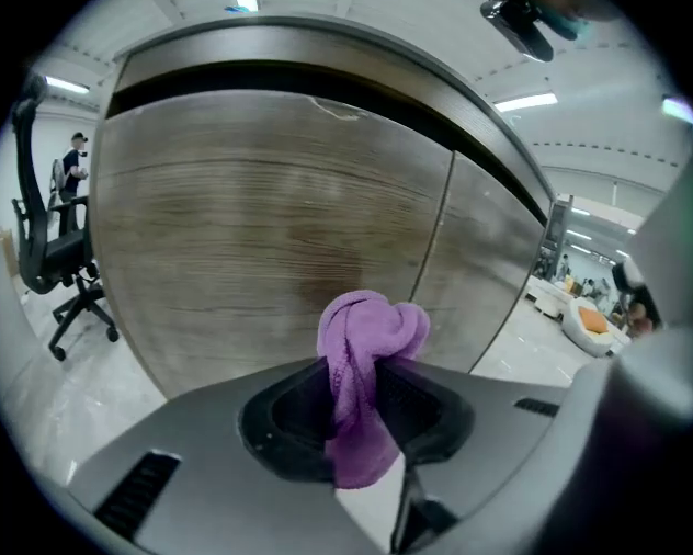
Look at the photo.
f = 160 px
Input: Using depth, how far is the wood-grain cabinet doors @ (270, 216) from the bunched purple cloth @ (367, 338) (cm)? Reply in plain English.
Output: My estimate is 11.4 cm.
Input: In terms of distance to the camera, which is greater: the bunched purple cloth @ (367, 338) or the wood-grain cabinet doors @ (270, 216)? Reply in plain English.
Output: The wood-grain cabinet doors is more distant.
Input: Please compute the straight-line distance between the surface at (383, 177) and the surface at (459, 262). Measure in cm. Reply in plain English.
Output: I get 15.5 cm.
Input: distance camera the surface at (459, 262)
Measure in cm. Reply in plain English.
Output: Its depth is about 19.7 cm.
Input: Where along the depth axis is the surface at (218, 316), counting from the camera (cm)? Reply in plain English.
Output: Depth: 14.0 cm.
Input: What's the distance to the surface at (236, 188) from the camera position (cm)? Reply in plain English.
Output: I'd estimate 10.4 cm.
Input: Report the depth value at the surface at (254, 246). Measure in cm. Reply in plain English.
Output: The camera is 12.6 cm from the surface at (254, 246).
